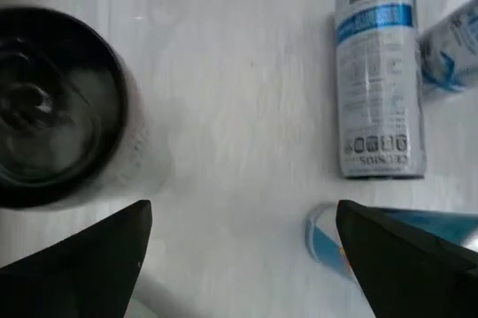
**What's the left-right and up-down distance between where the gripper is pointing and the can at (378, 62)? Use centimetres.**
10.4 centimetres right, 5.3 centimetres up

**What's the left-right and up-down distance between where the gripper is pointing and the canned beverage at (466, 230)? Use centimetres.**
9.0 centimetres right, 0.8 centimetres down

